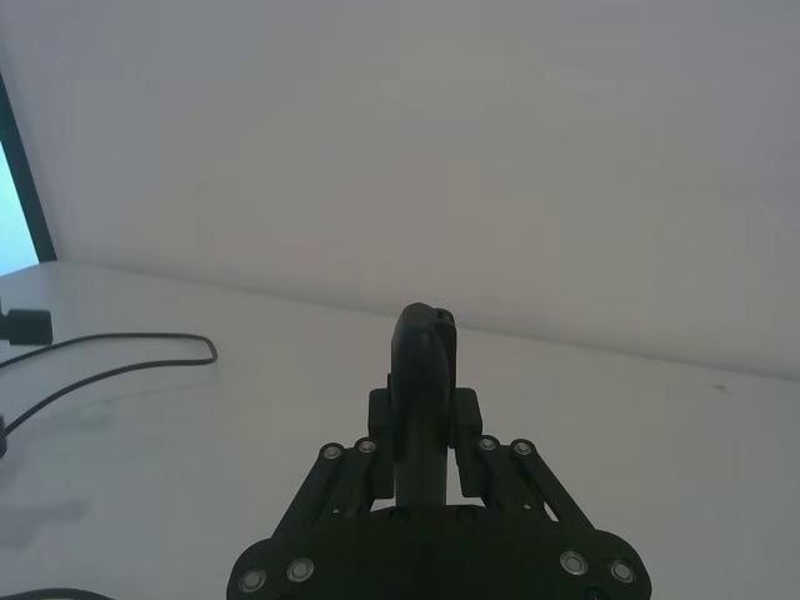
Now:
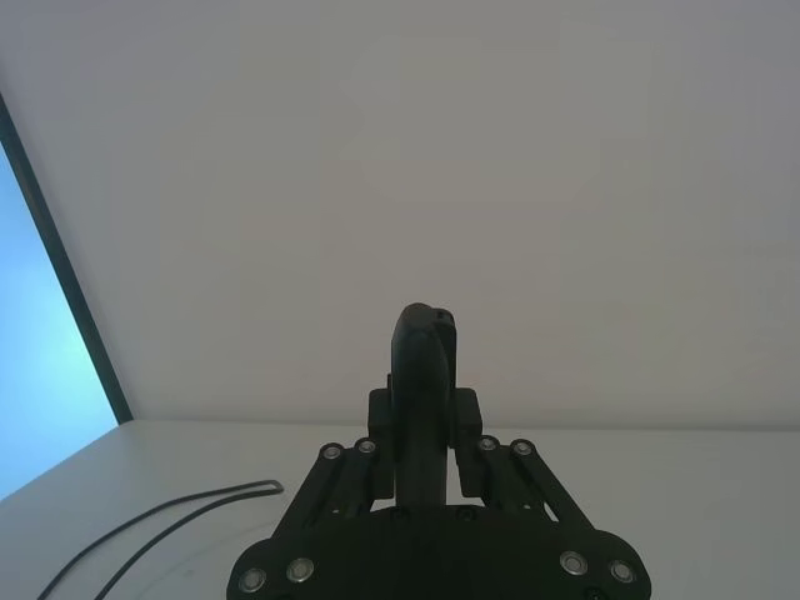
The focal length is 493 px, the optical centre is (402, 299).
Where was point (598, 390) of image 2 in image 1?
[542, 303]
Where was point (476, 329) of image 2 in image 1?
[440, 222]
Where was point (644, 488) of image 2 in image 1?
[567, 391]
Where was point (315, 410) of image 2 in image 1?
[258, 279]
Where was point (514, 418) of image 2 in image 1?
[457, 317]
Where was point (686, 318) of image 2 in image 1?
[642, 246]
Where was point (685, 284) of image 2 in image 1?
[650, 212]
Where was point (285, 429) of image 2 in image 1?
[224, 292]
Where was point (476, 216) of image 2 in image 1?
[466, 101]
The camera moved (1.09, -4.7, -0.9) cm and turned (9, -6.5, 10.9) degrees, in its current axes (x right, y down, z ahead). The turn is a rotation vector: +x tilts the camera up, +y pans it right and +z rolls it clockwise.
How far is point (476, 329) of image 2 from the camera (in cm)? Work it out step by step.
Same point in image 1: (440, 222)
Lens distortion: small
Without the rotation = (440, 222) rotated by (-9, 6.5, -10.9) degrees = (488, 288)
Disparity in y = 288 - 329 = -41 px
Pixels from centre = 288 - 299 = -11 px
Depth = (focal length * move down - pixels from centre * move ahead) / disparity = (493 * (-4.7) - (-11) * (-0.9)) / (-41) = (-2317.1 - 9.9) / (-41) = -2327 / (-41) = 56.8 cm
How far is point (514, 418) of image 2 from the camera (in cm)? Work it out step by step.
Same point in image 1: (457, 317)
Lens distortion: small
Without the rotation = (457, 317) rotated by (-9, 6.5, -10.9) degrees = (526, 380)
Disparity in y = 380 - 418 = -38 px
Pixels from centre = 380 - 299 = 81 px
Depth = (focal length * move down - pixels from centre * move ahead) / disparity = (493 * (-4.7) - 81 * (-0.9)) / (-38) = (-2317.1 - (-72.9)) / (-38) = -2244.2 / (-38) = 59.1 cm
